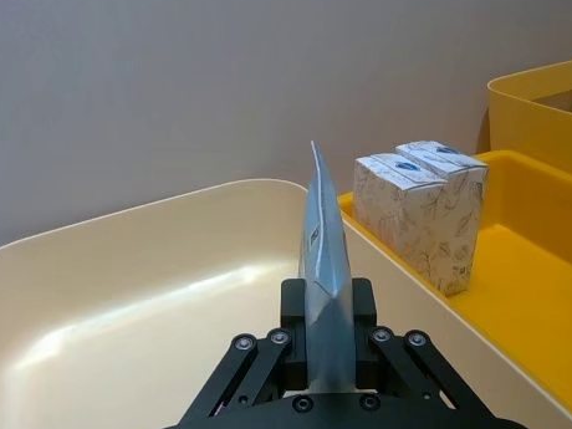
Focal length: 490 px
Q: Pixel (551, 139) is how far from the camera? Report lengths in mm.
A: 361 mm.
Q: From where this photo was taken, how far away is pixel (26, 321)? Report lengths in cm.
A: 35.4 cm.
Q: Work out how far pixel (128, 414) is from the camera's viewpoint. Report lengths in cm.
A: 30.2 cm.
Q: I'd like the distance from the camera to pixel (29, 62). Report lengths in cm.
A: 31.3 cm.
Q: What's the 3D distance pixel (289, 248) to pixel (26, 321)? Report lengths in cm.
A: 19.8 cm.
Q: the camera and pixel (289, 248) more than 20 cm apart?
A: Yes.
